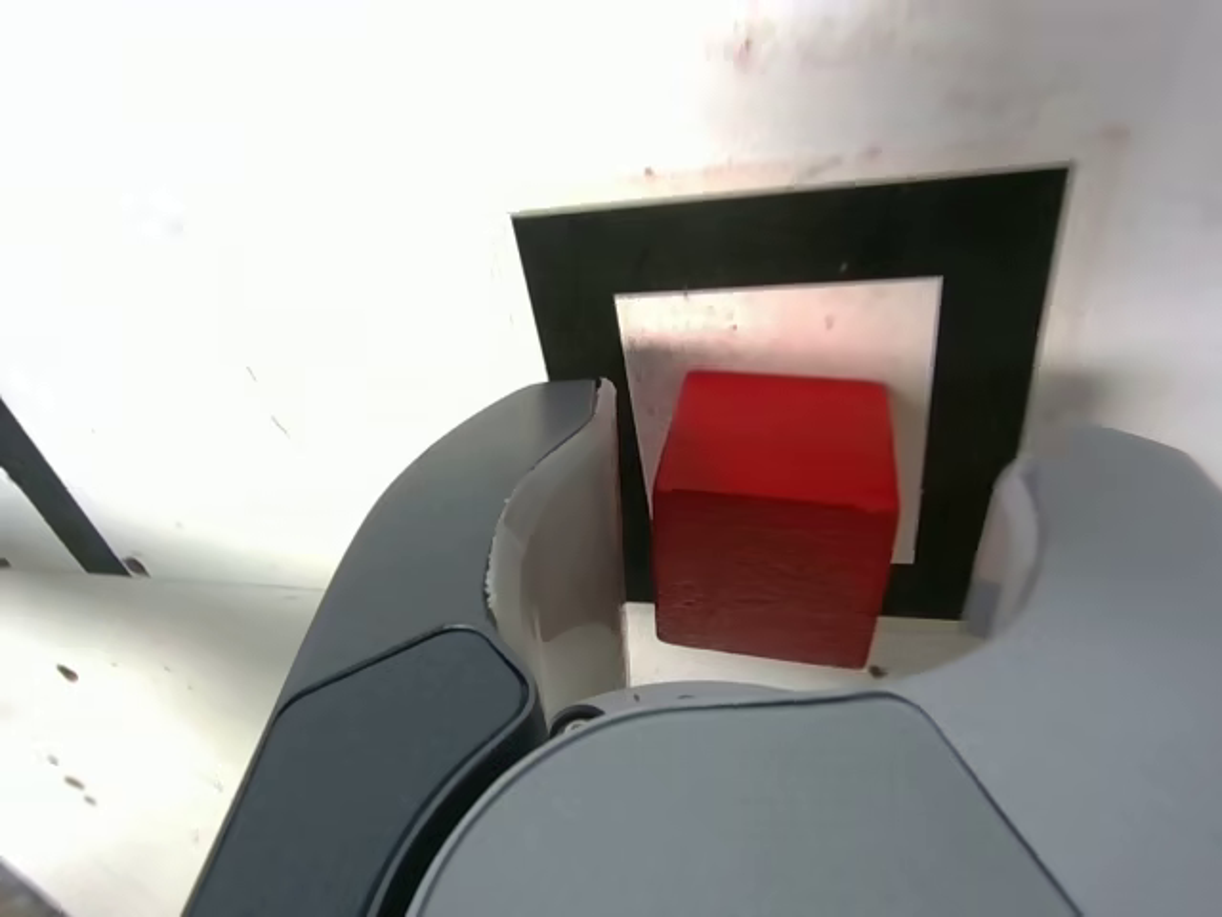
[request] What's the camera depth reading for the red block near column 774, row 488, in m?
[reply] 0.125 meters.
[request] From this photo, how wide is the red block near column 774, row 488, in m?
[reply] 0.039 meters.
